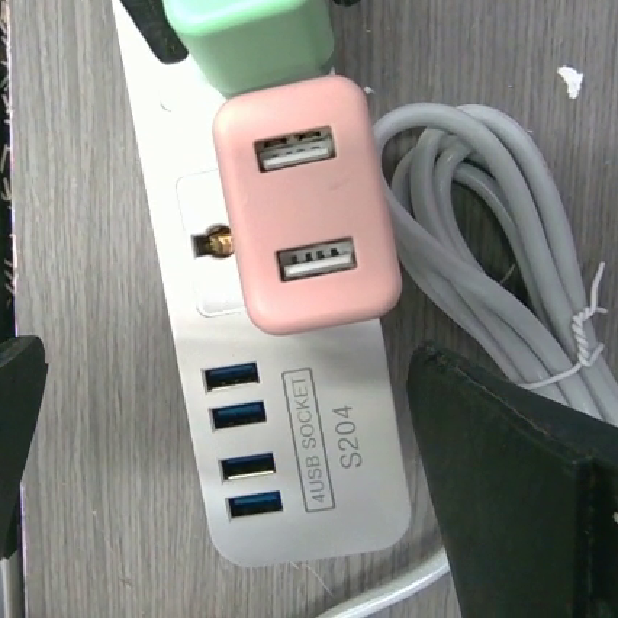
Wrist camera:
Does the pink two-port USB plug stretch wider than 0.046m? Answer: no
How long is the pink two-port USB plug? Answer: around 0.039m
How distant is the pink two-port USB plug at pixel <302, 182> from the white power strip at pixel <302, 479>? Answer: around 0.078m
